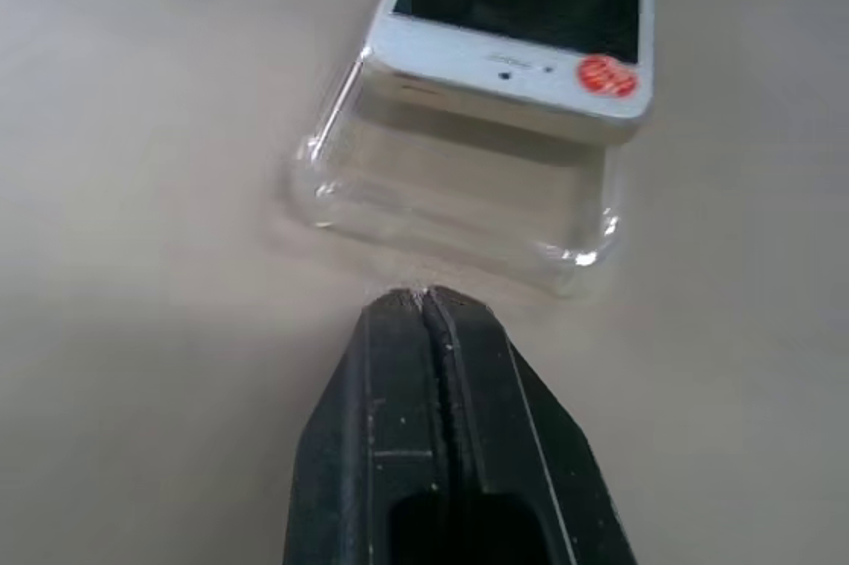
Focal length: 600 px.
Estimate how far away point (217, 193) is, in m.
0.112
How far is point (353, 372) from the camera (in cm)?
7.0
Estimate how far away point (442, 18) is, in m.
0.113
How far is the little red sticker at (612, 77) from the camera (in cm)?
9.8
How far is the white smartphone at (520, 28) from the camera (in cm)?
11.5
